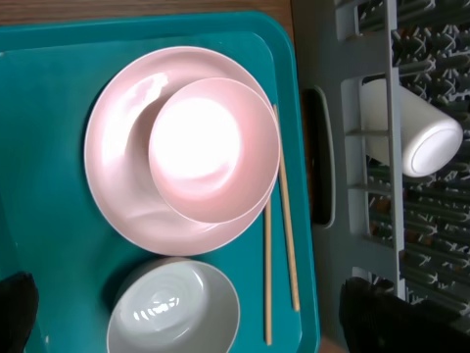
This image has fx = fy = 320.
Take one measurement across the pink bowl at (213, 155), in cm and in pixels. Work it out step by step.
True size ~ 12.0 cm
Edge pixels: (214, 77), (214, 223)
Apparent size = 223 - 77 = 146 px
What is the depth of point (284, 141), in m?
0.34
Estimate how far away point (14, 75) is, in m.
0.25
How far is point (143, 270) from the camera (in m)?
0.28
